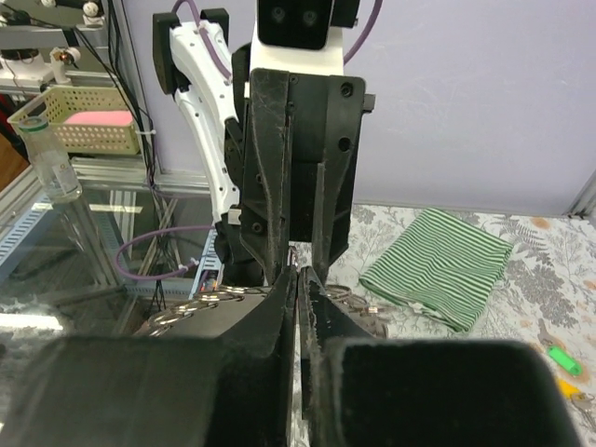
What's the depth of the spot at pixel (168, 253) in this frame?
approx. 672 mm

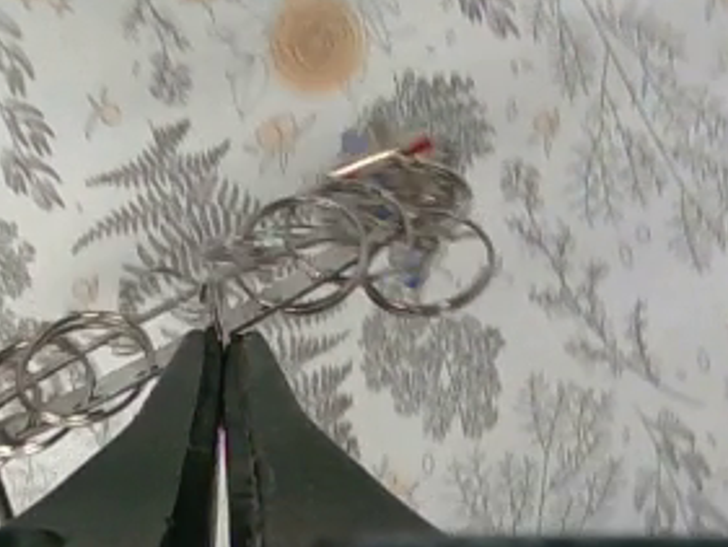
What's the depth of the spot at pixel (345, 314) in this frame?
approx. 424 mm

